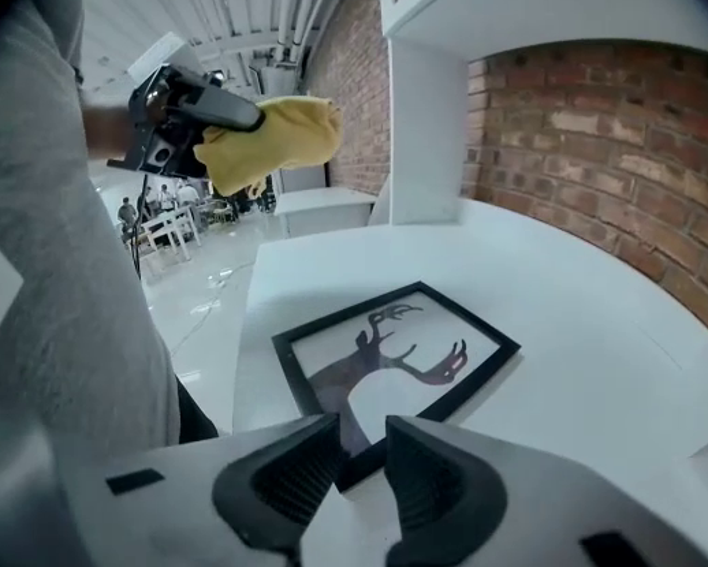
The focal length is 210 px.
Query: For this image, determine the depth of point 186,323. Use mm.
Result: 1446 mm
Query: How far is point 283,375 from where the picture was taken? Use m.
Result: 0.167 m
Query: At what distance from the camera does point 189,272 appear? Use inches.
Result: 90.1 in
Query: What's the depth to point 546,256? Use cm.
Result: 35.4 cm
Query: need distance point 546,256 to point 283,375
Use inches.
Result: 21.3 in
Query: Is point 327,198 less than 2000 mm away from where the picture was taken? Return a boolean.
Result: True
